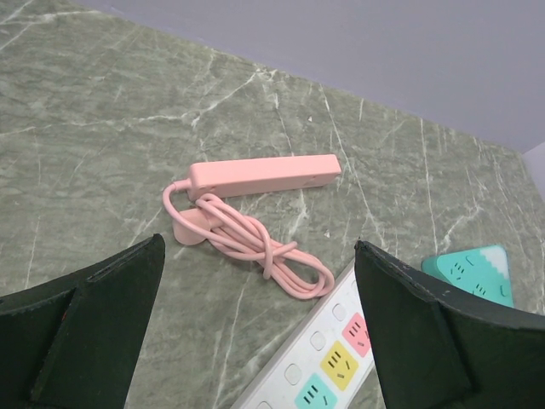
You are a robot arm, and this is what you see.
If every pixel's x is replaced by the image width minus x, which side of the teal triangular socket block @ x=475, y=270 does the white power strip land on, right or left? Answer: right
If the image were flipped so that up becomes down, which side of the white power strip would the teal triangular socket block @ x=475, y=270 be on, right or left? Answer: right
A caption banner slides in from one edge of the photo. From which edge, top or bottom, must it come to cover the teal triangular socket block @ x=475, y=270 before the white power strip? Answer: top
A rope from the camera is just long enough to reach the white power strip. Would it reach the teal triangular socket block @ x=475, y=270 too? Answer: no
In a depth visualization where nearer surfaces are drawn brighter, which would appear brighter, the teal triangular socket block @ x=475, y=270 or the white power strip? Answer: the white power strip
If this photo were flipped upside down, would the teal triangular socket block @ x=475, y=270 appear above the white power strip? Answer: no
